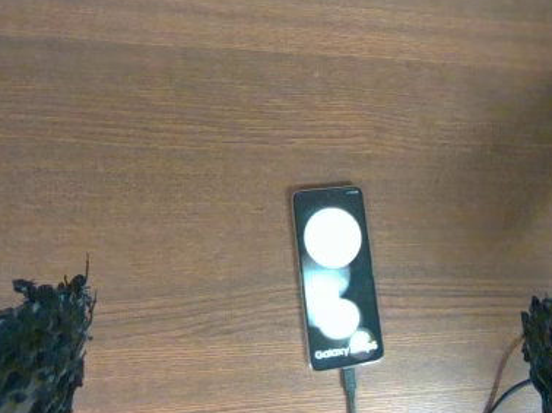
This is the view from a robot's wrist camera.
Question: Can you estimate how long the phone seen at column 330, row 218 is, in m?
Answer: 0.165 metres

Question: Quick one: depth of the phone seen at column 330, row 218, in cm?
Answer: 46.2 centimetres

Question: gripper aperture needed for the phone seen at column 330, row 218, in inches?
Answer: 2.7 inches

